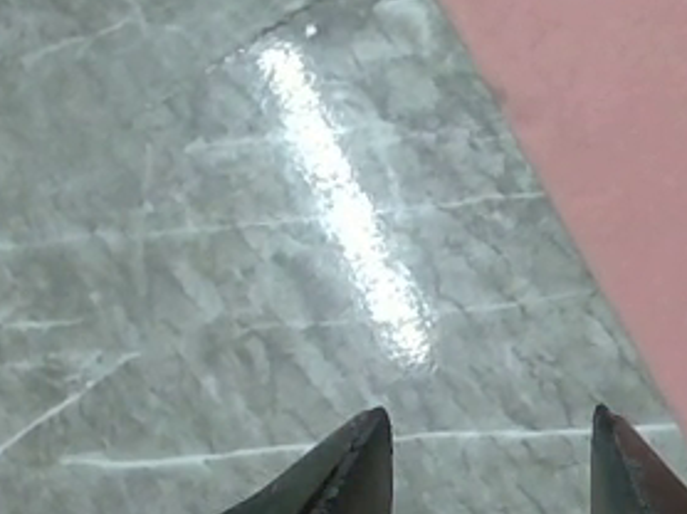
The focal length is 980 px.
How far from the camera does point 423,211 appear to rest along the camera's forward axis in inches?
12.46

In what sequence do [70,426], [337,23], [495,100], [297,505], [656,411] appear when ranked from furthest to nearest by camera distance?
[70,426], [337,23], [495,100], [656,411], [297,505]

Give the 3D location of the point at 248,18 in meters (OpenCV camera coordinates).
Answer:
(-0.031, -0.082, 0.351)

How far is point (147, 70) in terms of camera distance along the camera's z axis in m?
0.366

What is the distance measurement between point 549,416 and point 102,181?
182 mm

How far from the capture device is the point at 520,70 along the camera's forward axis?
0.303 metres

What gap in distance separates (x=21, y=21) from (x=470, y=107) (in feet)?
0.590

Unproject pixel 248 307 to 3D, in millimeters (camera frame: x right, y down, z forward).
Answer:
(-31, 17, 339)

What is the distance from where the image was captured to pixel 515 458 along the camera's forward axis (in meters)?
0.295

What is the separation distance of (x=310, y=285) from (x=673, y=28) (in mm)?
142

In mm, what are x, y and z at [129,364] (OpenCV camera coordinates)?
(-73, 38, 356)

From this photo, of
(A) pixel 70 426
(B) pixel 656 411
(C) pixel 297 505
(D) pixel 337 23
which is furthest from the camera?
(A) pixel 70 426

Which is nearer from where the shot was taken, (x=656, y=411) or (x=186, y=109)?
(x=656, y=411)

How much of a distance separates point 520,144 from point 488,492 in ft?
0.359

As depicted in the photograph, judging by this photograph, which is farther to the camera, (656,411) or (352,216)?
(352,216)

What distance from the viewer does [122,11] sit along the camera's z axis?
37.3cm

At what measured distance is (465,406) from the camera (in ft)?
0.996

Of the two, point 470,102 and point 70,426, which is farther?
point 70,426

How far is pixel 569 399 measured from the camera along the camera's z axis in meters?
0.290

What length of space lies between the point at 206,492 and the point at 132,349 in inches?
2.25

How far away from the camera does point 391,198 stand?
321 mm

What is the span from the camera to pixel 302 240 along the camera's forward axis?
33.3cm
